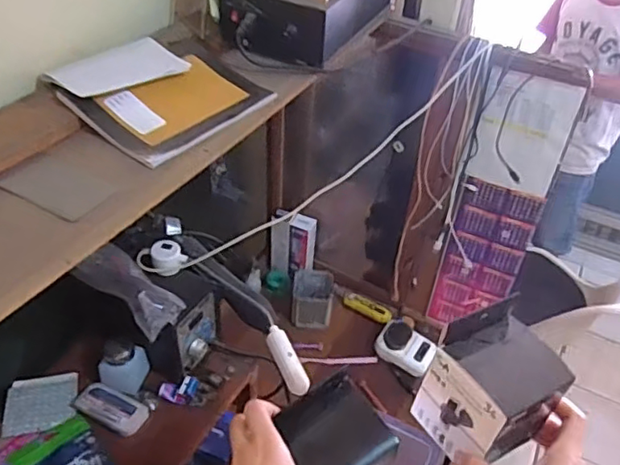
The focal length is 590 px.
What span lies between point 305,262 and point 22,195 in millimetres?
899

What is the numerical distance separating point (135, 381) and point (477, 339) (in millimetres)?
554

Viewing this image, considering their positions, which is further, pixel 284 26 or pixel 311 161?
pixel 311 161

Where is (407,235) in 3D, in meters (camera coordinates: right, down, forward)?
(0.202, 0.006, 1.207)

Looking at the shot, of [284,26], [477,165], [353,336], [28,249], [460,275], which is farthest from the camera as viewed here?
[353,336]

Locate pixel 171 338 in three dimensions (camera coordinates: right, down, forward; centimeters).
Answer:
(-19.2, 14.7, 81.1)

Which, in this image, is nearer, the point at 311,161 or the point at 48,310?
the point at 48,310

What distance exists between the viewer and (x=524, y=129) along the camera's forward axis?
100.7cm

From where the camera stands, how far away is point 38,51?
82.5 cm

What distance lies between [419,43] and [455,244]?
439 millimetres

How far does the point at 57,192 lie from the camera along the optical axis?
1.981 ft

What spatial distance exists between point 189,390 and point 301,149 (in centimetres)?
83.6

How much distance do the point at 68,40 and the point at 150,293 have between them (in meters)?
0.403

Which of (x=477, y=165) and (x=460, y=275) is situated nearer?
(x=477, y=165)

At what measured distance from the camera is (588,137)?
7.107ft

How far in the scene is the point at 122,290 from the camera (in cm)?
77.2

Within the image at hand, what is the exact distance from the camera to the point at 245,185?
138.2cm

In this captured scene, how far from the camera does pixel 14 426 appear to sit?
2.640 ft

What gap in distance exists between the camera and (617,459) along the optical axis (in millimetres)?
2393

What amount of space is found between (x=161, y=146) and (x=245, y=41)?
0.814ft

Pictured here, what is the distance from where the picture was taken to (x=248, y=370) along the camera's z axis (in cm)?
91.6

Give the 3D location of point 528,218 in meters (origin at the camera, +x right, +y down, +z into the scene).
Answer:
(0.415, -0.027, 1.112)

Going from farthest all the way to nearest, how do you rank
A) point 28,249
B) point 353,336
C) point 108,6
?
point 353,336 → point 108,6 → point 28,249
